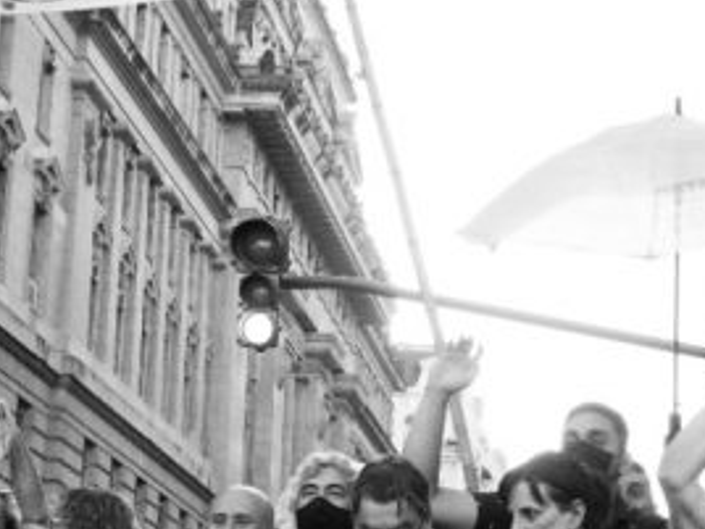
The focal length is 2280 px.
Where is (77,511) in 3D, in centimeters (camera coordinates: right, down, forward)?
(-93, 84, 777)

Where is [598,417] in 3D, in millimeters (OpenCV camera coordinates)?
(861, 534, 7974)

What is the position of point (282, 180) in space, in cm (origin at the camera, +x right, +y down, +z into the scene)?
(-232, -280, 7632)

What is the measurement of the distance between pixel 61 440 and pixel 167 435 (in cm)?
1248

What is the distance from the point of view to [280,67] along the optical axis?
71596 mm

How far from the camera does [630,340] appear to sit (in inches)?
607

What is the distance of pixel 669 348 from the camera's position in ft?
42.9

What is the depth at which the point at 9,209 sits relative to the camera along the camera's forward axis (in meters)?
42.6

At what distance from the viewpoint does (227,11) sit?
224 feet

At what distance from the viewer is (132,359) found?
54529mm

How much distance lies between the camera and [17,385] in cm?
4271

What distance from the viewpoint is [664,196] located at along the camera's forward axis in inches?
384

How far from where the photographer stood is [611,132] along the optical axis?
32.0 feet

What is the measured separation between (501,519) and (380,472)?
61 cm

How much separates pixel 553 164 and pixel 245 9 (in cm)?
6256
